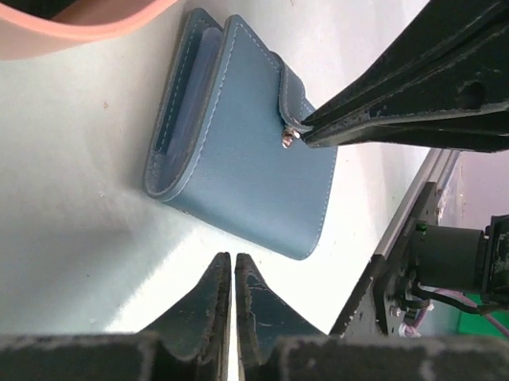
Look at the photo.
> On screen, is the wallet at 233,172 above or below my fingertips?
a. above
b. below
a.
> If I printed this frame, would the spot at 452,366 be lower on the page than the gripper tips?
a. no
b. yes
b.
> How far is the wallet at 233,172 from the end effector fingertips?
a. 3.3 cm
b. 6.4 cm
a.
